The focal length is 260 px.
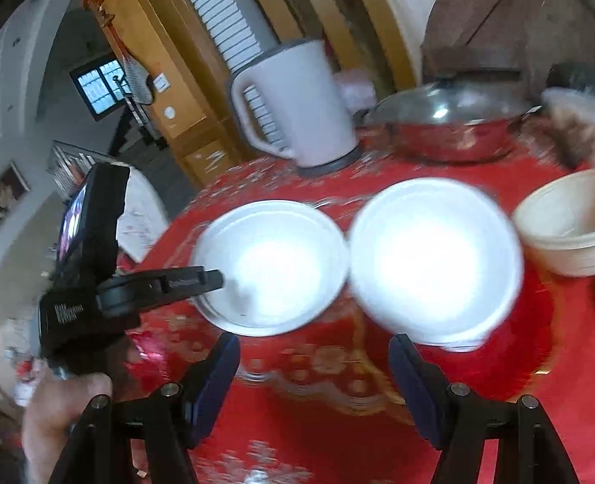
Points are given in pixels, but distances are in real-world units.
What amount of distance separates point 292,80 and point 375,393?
0.428 m

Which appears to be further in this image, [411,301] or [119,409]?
[411,301]

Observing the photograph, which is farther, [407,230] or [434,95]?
[434,95]

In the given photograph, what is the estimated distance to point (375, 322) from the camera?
20.9 cm

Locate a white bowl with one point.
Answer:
(434,260)

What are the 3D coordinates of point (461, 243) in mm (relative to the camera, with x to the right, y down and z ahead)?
(129, -1, 181)

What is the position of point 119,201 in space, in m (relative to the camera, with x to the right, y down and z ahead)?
(-0.112, -0.028, 0.138)

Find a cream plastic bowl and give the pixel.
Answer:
(580, 221)

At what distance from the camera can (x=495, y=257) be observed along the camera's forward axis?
0.157 m

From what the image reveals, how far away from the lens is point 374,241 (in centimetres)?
19.4

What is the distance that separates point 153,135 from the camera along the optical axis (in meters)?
3.179

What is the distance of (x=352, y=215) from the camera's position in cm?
33.6

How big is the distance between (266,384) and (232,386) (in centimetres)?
3.8

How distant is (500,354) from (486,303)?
0.136ft

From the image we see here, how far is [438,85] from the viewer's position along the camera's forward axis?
0.324m

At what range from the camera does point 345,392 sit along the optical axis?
0.173 metres

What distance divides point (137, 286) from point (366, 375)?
16.8 centimetres

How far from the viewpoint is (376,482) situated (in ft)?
0.364

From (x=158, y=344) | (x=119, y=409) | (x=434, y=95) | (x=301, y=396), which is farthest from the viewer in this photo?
(x=434, y=95)
